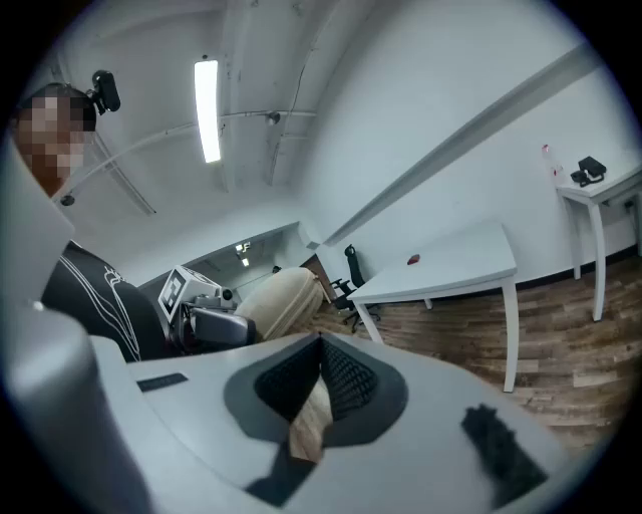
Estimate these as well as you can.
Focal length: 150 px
i need the depth for point (213, 183)
2.22m.
Range to point (312, 139)?
1.92m.
Is point (206, 223) or point (442, 170) the nearer one?
Point (442, 170).
is point (336, 249) closer than 4m to the camera
(Y/N)
Y.
I'd like to know which is nearer the camera: point (193, 214) or point (445, 237).
Point (445, 237).
Not the pixel distance, the real one: how far is point (206, 223) from point (312, 139)?
2.15m.
